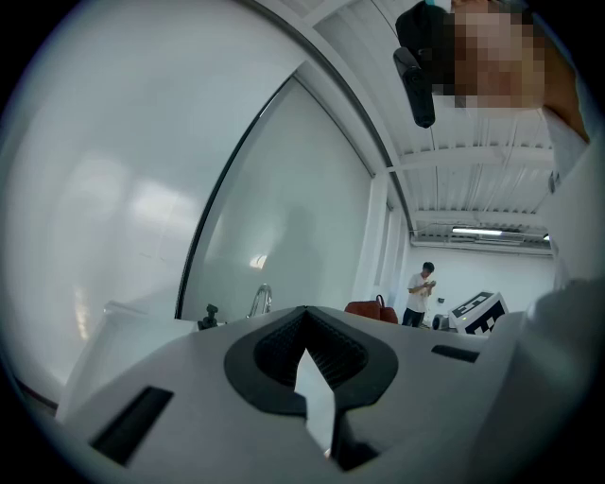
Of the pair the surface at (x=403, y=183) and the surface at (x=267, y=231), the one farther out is the surface at (x=403, y=183).
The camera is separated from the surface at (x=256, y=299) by 494 mm.
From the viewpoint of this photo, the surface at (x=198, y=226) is 536 mm away.
